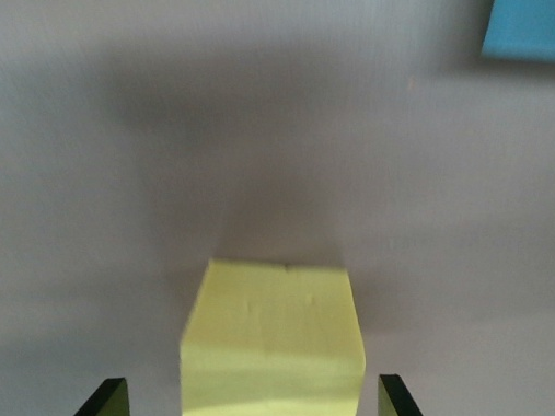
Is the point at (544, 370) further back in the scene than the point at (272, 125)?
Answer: yes
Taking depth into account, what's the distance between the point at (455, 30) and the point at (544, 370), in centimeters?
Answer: 17
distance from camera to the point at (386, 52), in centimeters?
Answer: 16
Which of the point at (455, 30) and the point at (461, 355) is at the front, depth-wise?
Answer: point at (455, 30)
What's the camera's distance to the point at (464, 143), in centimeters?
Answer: 17
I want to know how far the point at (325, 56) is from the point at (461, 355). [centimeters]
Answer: 16
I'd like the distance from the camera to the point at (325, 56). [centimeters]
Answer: 16
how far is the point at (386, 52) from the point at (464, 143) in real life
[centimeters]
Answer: 5
